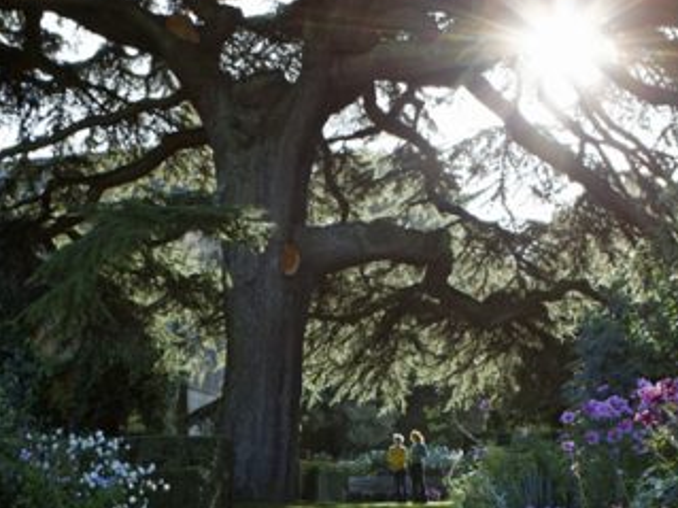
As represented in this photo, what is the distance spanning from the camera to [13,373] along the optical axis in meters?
17.2

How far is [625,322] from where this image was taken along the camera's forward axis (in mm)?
12932

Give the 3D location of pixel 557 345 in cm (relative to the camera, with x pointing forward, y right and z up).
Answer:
(1936, 283, -118)

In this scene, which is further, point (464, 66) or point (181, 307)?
point (181, 307)

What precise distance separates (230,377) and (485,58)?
18.6ft

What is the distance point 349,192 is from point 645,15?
831cm

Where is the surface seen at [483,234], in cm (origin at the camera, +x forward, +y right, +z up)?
(1884, 181, 24)

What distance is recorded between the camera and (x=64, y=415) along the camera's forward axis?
18.8 meters

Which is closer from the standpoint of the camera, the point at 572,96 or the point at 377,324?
the point at 572,96

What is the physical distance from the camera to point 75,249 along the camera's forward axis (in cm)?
1347

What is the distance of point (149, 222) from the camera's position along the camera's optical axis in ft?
44.6

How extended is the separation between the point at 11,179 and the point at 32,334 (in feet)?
12.4

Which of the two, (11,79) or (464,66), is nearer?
(464,66)

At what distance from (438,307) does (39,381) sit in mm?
5210

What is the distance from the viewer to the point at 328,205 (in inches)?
835

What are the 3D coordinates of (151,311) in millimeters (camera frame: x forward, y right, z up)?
(18610, -2334, -716)

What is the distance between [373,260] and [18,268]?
15.4 ft

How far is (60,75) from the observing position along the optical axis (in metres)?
19.3

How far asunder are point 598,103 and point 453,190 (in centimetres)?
327

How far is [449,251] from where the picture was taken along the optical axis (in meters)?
18.3

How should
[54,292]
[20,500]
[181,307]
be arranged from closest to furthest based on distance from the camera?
[20,500] < [54,292] < [181,307]

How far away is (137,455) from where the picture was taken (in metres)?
14.1

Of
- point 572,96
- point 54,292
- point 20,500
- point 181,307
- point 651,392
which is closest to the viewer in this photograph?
point 651,392
